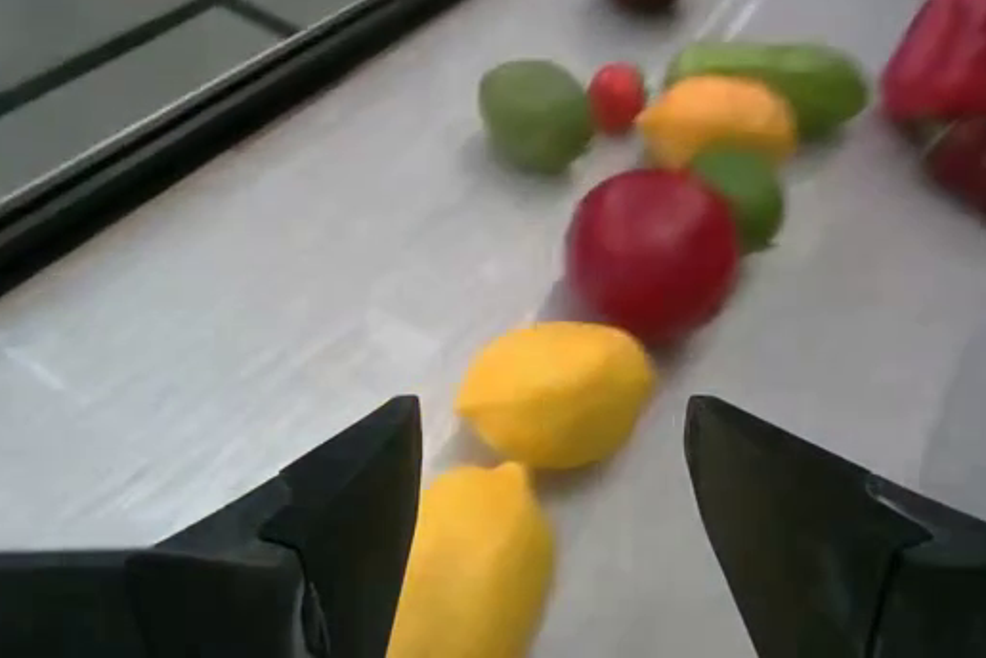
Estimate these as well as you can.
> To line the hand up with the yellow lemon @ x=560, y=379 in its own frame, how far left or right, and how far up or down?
Right by 1.0 cm, down by 2.9 cm.
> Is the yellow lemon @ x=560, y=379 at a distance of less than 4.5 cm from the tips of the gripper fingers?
No.
